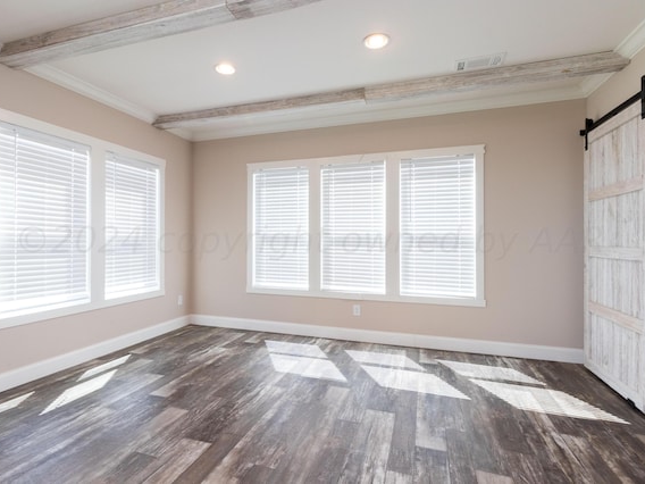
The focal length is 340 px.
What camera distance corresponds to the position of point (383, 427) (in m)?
2.41

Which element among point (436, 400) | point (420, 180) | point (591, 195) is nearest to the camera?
point (436, 400)

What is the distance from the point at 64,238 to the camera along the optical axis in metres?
3.38

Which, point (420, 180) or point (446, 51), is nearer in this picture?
point (446, 51)

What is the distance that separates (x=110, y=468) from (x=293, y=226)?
3.29m

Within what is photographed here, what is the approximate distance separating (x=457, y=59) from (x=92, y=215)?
3969 mm

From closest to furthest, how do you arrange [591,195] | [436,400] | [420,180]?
[436,400] → [591,195] → [420,180]

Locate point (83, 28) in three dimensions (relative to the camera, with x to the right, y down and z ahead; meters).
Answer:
(-1.75, -1.55, 2.45)

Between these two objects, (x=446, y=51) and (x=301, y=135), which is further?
(x=301, y=135)

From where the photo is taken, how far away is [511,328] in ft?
12.9

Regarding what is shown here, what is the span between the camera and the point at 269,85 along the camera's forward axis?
3.59 metres

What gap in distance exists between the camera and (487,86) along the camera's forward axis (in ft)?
11.0

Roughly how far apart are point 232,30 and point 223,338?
3.49 metres

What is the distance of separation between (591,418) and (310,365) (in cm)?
230

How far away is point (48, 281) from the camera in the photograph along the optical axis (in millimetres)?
3234

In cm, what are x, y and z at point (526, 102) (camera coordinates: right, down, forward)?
(222, -152, 385)

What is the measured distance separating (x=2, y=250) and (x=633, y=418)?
5.16m

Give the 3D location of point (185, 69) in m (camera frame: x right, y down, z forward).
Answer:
(-1.30, -1.63, 3.22)

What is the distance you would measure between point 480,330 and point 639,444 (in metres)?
1.77

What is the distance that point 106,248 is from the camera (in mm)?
3836

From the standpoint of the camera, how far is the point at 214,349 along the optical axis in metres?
4.02

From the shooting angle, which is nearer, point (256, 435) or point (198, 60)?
point (256, 435)

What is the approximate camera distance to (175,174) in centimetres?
485
